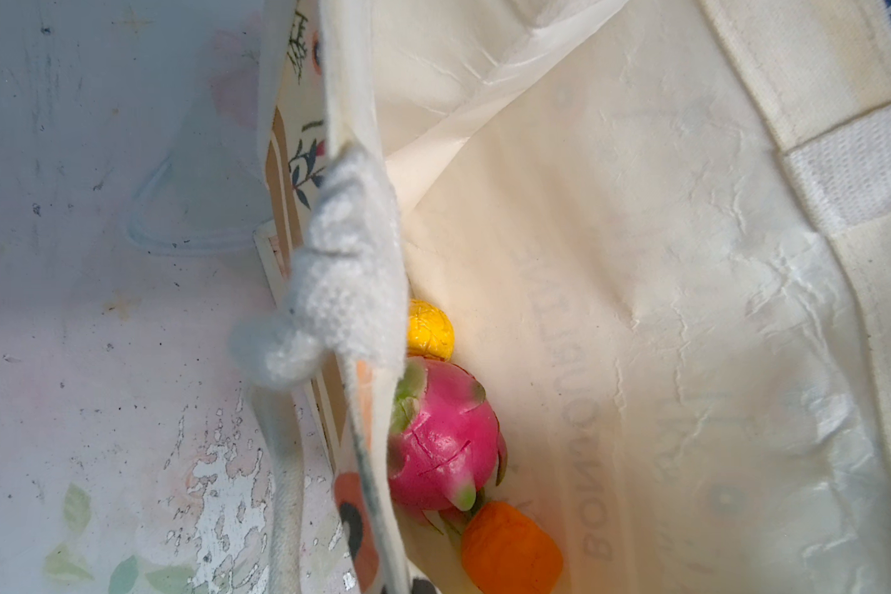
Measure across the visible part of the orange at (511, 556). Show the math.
Real span ≈ 5.1 cm
Opposite edges: (480, 590), (539, 527)
Span in the image = sqrt((539 - 480)^2 + (590 - 527)^2) = 86 px
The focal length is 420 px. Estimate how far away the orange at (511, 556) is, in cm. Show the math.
Depth = focal length * real span / span in the image = 420 * 5.1 / 86 = 24.9 cm
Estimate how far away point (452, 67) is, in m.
0.17
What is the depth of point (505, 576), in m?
0.25
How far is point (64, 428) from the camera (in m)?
0.28
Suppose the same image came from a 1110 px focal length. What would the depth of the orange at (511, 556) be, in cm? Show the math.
Depth = focal length * real span / span in the image = 1110 * 5.1 / 86 = 65.8 cm
